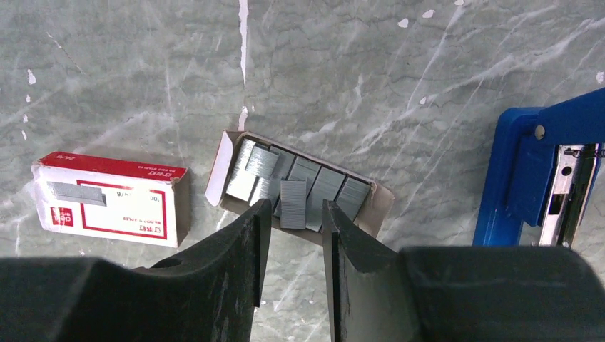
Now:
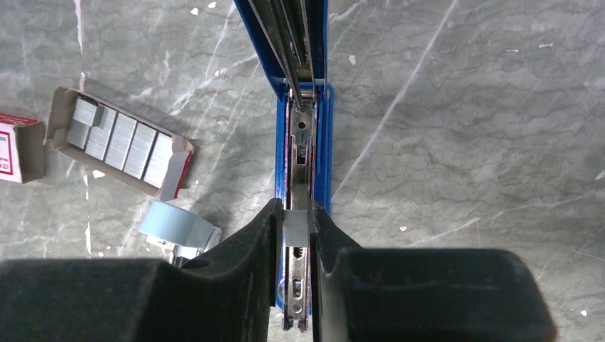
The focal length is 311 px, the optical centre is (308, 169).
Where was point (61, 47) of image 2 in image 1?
[218, 76]
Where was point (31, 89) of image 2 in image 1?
[175, 130]
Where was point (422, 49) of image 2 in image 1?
out of view
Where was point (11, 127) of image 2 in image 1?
[168, 184]
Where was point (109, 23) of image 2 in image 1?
[285, 42]
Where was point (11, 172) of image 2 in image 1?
[164, 236]
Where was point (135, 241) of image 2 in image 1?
[297, 295]
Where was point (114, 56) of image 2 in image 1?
[288, 85]
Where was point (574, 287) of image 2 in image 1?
out of view
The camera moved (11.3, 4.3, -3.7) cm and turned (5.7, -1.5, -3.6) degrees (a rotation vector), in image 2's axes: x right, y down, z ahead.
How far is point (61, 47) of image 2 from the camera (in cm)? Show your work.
Same point in image 1: (218, 76)
Lens distortion: small
With the camera's turn undone = (218, 76) rotated by (-5.7, 1.5, 3.6) degrees = (234, 104)
Shift in x = 234 - 61 = 173 px
Pixels from centre = 234 - 308 = -74 px
Depth = (focal length * move right - pixels from centre * move ahead) / shift = (311 * 11.3 - (-74) * (-3.7)) / 173 = (3514.3 - 273.8) / 173 = 3240.5 / 173 = 18.7 cm
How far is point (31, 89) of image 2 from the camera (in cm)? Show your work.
Same point in image 1: (175, 130)
Lens distortion: small
With the camera's turn undone = (175, 130) rotated by (-5.7, 1.5, 3.6) degrees = (187, 154)
Shift in x = 187 - 31 = 156 px
Pixels from centre = 187 - 308 = -121 px
Depth = (focal length * move right - pixels from centre * move ahead) / shift = (311 * 11.3 - (-121) * (-3.7)) / 156 = (3514.3 - 447.7) / 156 = 3066.6 / 156 = 19.7 cm
